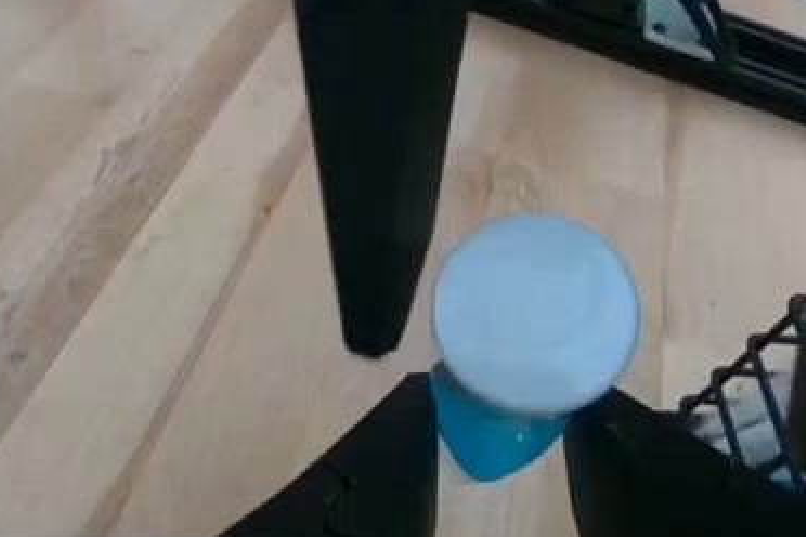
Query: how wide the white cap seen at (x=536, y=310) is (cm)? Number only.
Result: 2.1
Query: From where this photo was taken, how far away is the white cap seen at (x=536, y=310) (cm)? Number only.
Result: 7.3
